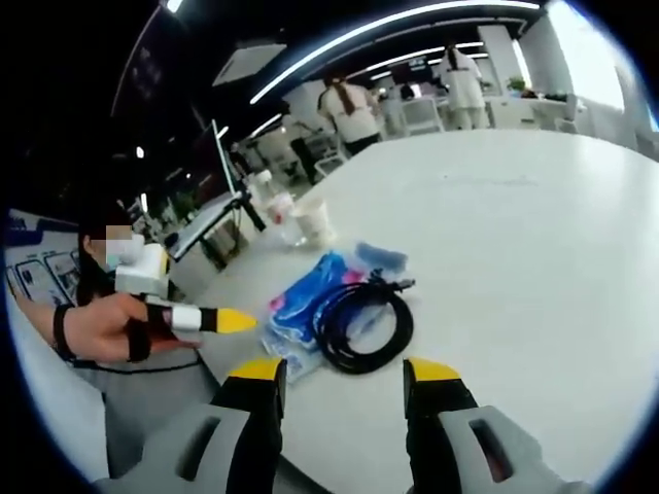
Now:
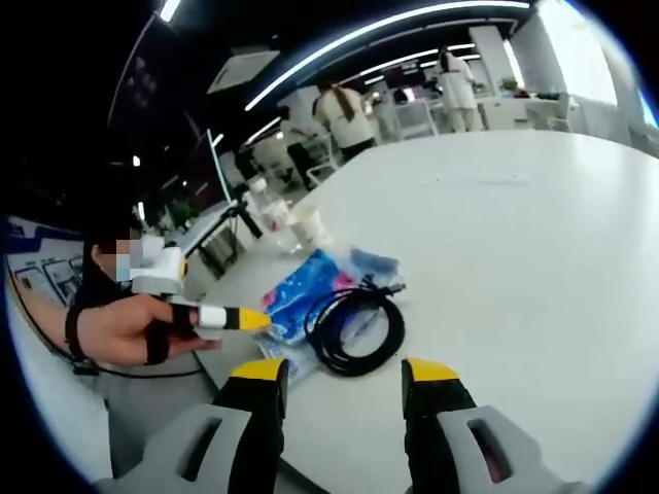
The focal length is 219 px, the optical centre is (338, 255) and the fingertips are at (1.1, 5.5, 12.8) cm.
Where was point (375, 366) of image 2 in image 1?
[381, 364]
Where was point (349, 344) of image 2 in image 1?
[355, 340]
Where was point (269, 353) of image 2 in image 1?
[272, 349]
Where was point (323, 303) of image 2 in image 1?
[330, 298]
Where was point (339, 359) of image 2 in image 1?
[344, 356]
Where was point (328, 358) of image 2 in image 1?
[334, 354]
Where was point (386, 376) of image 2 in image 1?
[392, 374]
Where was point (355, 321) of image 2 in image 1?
[362, 317]
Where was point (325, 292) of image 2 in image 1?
[332, 287]
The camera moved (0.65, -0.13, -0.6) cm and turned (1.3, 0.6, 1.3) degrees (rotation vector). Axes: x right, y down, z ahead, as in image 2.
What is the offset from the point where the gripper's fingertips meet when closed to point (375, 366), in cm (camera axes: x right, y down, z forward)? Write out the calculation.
Same point in image 1: (381, 364)
Lens distortion: small
Without the rotation = (381, 364) rotated by (-1.3, -0.6, -1.3) degrees = (382, 369)
Shift in x = 382 − 375 = 7 px, too small to triangulate
Depth ≈ 19.9 cm
Right of the camera ≈ 3.7 cm
Down from the camera ≈ 11.3 cm
Offset = (right, down, depth) − fingertips = (3.7, 11.3, 19.9) − (1.1, 5.5, 12.8) = (2.6, 5.8, 7.1) cm
Would closing now pinch that exact spot? no
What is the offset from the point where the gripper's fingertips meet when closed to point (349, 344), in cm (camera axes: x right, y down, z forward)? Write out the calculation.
Same point in image 1: (355, 340)
Lens distortion: small
Without the rotation = (355, 340) rotated by (-1.3, -0.6, -1.3) degrees = (355, 345)
Shift in x = 355 − 349 = 6 px, too small to triangulate
Depth ≈ 24.3 cm
Right of the camera ≈ 1.3 cm
Down from the camera ≈ 10.4 cm
Offset = (right, down, depth) − fingertips = (1.3, 10.4, 24.3) − (1.1, 5.5, 12.8) = (0.2, 4.9, 11.5) cm
Would closing now pinch that exact spot? no
